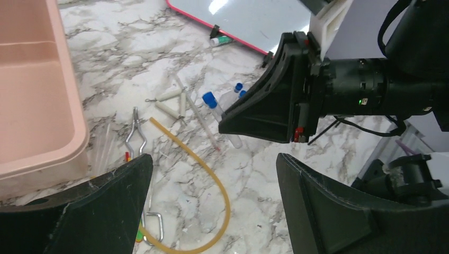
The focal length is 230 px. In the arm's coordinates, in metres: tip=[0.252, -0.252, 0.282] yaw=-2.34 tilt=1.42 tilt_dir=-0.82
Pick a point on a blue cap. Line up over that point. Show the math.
Blue cap: pixel (209, 100)
Spot straight below the gripper: (171, 223)
Error right in the image ≈ 0.009 m
Error up in the image ≈ 0.097 m
Image right, in the arm's axes = (cos(yaw), sin(yaw)) = (cos(-2.34), sin(-2.34)) = (-0.696, -0.718)
Image up, in the arm's axes = (-sin(yaw), cos(yaw)) = (0.718, -0.696)
Move = error right × image right + error up × image up = 0.009 × (-0.696, -0.718) + 0.097 × (0.718, -0.696) = (0.063, -0.074) m
New position = tip + move = (0.252, -0.252) + (0.063, -0.074) = (0.315, -0.326) m
Length of the move = √(0.063² + (-0.074)²) = 0.097 m
Already lined up (within 0.02 m)? 0.097 ≥ 0.02, so no
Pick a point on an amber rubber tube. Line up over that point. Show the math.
Amber rubber tube: pixel (194, 155)
Spot straight below the gripper: (171, 223)
Error right in the image ≈ 0.028 m
Error up in the image ≈ 0.119 m
Image right, in the arm's axes = (cos(yaw), sin(yaw)) = (cos(-2.34), sin(-2.34)) = (-0.696, -0.718)
Image up, in the arm's axes = (-sin(yaw), cos(yaw)) = (0.718, -0.696)
Move = error right × image right + error up × image up = 0.028 × (-0.696, -0.718) + 0.119 × (0.718, -0.696) = (0.066, -0.103) m
New position = tip + move = (0.252, -0.252) + (0.066, -0.103) = (0.318, -0.355) m
Length of the move = √(0.066² + (-0.103)²) = 0.122 m
Already lined up (within 0.02 m)? 0.122 ≥ 0.02, so no
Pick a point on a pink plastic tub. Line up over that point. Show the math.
Pink plastic tub: pixel (44, 133)
Spot straight below the gripper: (171, 223)
Error right in the image ≈ -0.219 m
Error up in the image ≈ 0.127 m
Image right, in the arm's axes = (cos(yaw), sin(yaw)) = (cos(-2.34), sin(-2.34)) = (-0.696, -0.718)
Image up, in the arm's axes = (-sin(yaw), cos(yaw)) = (0.718, -0.696)
Move = error right × image right + error up × image up = -0.219 × (-0.696, -0.718) + 0.127 × (0.718, -0.696) = (0.244, 0.069) m
New position = tip + move = (0.252, -0.252) + (0.244, 0.069) = (0.496, -0.183) m
Length of the move = √(0.244² + 0.069²) = 0.254 m
Already lined up (within 0.02 m)? 0.254 ≥ 0.02, so no
